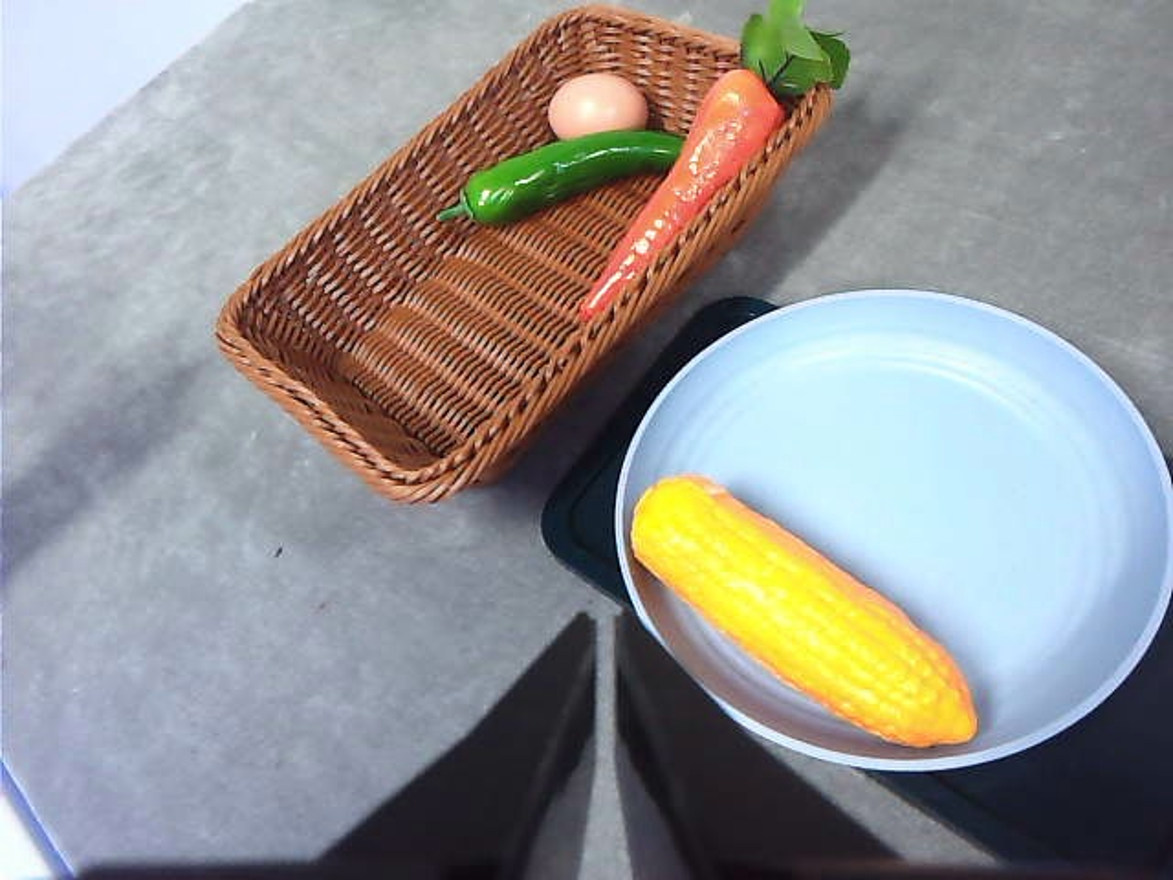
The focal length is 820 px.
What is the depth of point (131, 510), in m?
0.447
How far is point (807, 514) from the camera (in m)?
0.341
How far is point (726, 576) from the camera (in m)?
0.291
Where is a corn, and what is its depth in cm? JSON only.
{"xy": [800, 609], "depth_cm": 27.9}
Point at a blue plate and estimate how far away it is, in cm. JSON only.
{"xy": [1027, 459], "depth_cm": 32.7}
